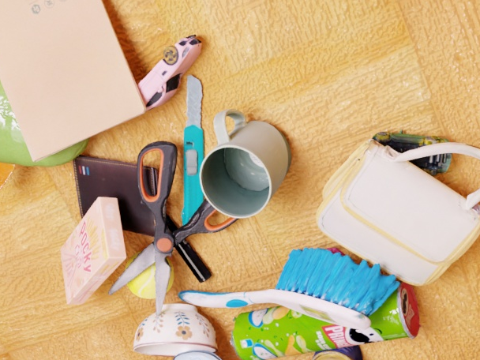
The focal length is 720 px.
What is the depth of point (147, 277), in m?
0.929
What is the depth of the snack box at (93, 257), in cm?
93.6
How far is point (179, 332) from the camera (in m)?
0.955
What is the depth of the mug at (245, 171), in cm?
81.8
